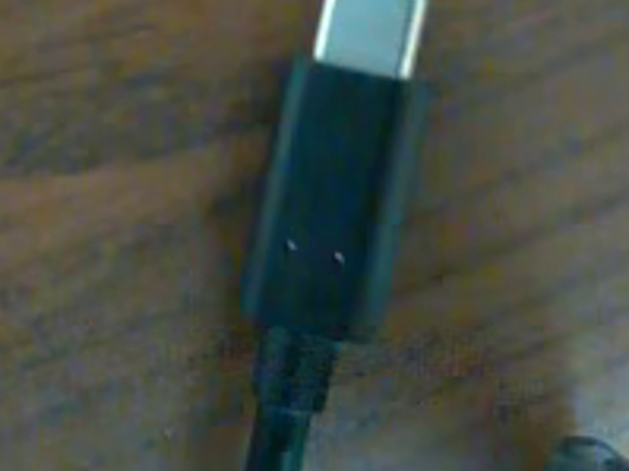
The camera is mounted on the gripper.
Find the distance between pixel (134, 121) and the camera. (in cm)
9.0 cm

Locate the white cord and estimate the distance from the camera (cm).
I can't find the white cord in this picture.

